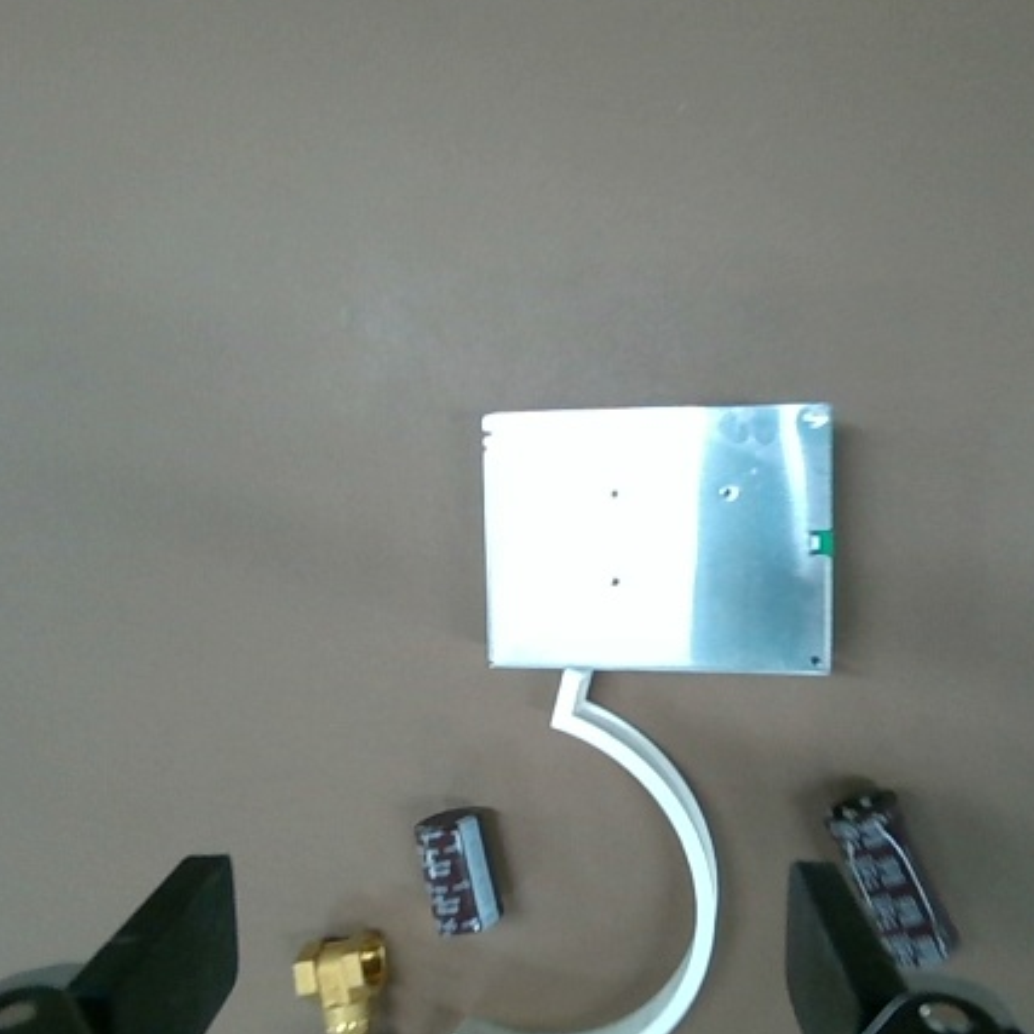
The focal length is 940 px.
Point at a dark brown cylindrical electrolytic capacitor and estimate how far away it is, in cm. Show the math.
Position in the image: (456, 872)
Opposite edges: (444, 812), (470, 930)
Apparent size = sqrt((470 - 444)**2 + (930 - 812)**2) = 121 px
Actual size ~ 4.9 cm
Depth = focal length * actual size / apparent size = 940 * 4.9 / 121 = 38.1 cm
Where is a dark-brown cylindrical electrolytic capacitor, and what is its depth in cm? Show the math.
Position in the image: (865, 824)
Opposite edges: (854, 795), (931, 965)
Apparent size = sqrt((931 - 854)**2 + (965 - 795)**2) = 187 px
Actual size ~ 6.7 cm
Depth = focal length * actual size / apparent size = 940 * 6.7 / 187 = 33.7 cm
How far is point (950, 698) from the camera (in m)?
0.37
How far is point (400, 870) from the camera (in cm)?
42.4
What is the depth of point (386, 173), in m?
0.40
